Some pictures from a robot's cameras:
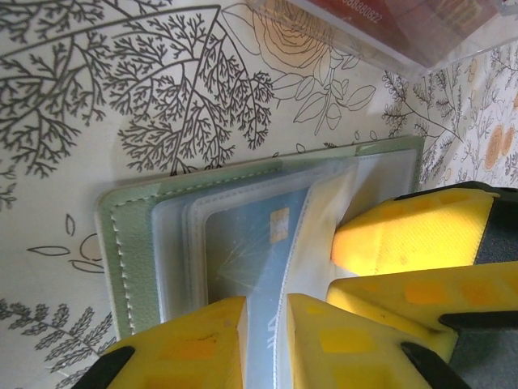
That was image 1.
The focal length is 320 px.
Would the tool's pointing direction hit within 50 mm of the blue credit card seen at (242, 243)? Yes
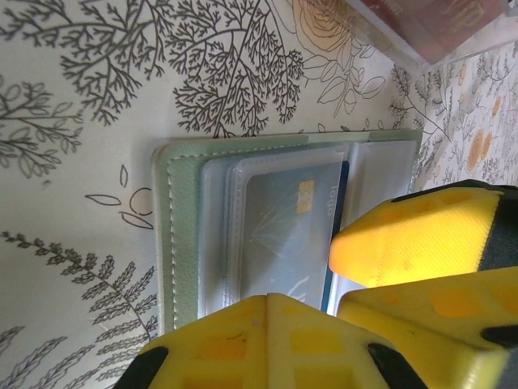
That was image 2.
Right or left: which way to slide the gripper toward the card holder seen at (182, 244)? Left
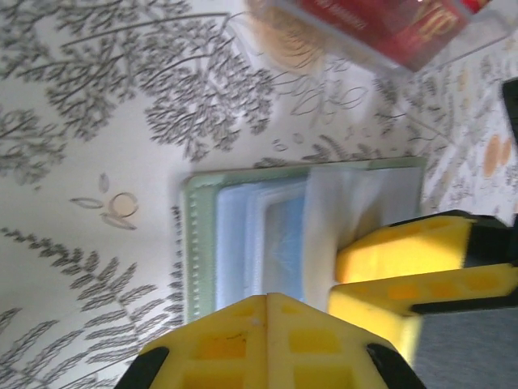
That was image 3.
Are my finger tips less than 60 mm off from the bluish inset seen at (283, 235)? Yes
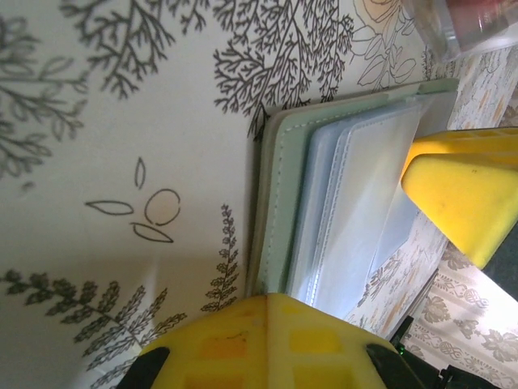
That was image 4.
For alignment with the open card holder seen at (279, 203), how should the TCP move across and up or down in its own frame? 3 mm right; 35 mm up
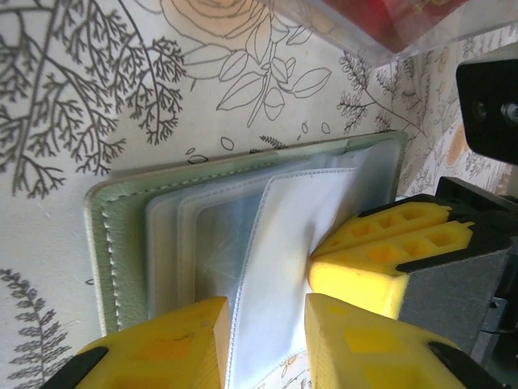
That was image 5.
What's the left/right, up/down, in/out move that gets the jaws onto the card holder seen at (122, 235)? 35 mm left; 30 mm up; 6 mm back
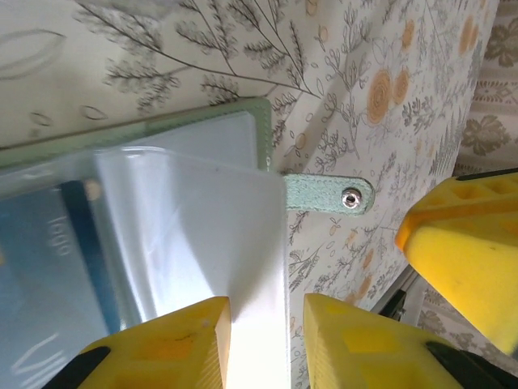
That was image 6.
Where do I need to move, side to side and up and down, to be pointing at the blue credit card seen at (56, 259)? 58 mm left; 18 mm up
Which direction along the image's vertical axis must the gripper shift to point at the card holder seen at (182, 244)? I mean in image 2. Up
